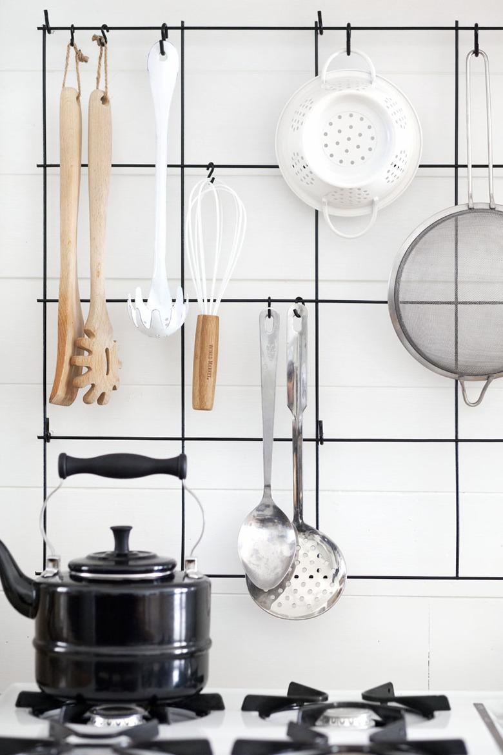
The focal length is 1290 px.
distance camera the metal slotted spoon near 312,544
Answer in a sentence.
I'd say 128 centimetres.

Compute the real length of the metal slotted spoon near 312,544. Tell me briefly.
Around 31 centimetres, longest side.

The length of the wooden kitchen utensil with twine loop near 98,195 is what? Tell me briefly.
Roughly 36 centimetres at its longest.

Can you tell how far the hanging utensil near 70,241 is from the camera? Tell me briefly.
127 centimetres, roughly.

